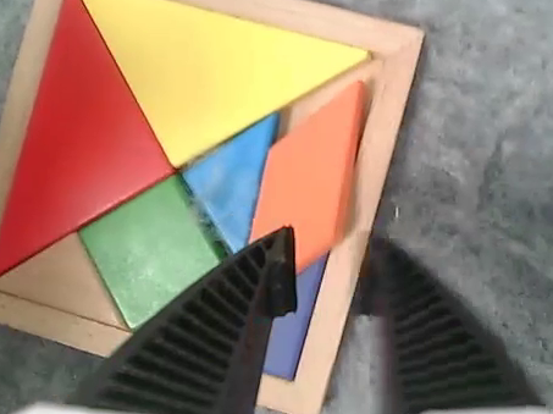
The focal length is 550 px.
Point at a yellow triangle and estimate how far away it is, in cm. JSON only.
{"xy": [203, 70], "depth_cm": 16.8}
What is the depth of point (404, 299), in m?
0.105
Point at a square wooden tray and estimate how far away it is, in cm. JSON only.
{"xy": [382, 128], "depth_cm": 16.4}
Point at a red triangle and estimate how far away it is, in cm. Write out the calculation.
Pixel: (75, 148)
Edge pixels: (26, 130), (172, 172)
Span in the image = √((172 − 26)² + (172 − 130)²) = 152 px
Real span ≈ 5.0 cm
Distance = focal length × real span / span in the image = 550 × 5.0 / 152 = 18.1 cm
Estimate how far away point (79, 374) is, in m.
0.182
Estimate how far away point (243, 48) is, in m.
0.167
